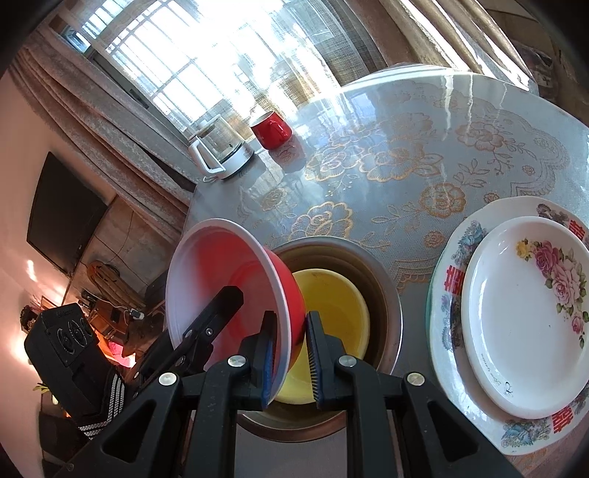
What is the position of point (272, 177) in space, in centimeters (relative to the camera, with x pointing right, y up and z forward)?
(-3.3, 16.6, 45.4)

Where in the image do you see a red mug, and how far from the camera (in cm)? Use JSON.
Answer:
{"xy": [270, 129], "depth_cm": 49.5}

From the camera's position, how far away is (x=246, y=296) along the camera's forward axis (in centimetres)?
17.0

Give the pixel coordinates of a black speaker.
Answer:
(62, 338)

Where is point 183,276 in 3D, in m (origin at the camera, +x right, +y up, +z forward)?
(-0.078, -0.014, 0.154)

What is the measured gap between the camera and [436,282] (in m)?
0.133

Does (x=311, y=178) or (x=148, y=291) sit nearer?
(x=311, y=178)

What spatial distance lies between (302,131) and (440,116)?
0.352 meters

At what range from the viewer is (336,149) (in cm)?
38.6

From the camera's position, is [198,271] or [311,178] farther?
[311,178]

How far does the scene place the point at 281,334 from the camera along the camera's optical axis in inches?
3.78

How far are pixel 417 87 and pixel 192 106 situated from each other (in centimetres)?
119.9

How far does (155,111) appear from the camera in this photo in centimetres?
79.4

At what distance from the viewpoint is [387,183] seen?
0.268 meters

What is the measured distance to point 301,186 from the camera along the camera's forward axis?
0.372 meters

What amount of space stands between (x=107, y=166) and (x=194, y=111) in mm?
600

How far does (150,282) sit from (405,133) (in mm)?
1801

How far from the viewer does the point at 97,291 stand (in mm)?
1431

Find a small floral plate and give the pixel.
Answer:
(526, 313)

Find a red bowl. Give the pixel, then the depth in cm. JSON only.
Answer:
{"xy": [221, 264], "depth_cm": 16.2}

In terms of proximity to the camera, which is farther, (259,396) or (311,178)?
(311,178)

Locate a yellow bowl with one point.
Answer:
(331, 301)

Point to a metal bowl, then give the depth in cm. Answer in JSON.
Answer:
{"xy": [383, 294], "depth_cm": 14.2}
